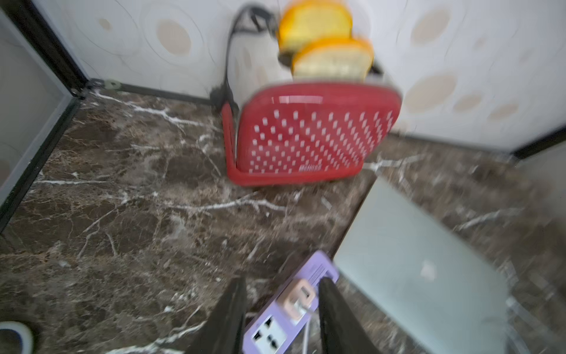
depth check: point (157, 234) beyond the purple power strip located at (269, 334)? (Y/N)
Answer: Y
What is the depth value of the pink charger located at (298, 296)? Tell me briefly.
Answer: I'd estimate 239mm.
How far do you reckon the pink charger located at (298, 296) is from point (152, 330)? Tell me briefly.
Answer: approx 194mm
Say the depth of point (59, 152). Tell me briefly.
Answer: About 327mm from the camera.
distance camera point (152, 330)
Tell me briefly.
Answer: The depth is 254mm.
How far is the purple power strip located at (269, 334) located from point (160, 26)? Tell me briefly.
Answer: Roughly 489mm.
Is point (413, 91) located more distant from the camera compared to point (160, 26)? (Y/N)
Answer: Y
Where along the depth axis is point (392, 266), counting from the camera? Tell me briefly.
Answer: Close to 345mm.
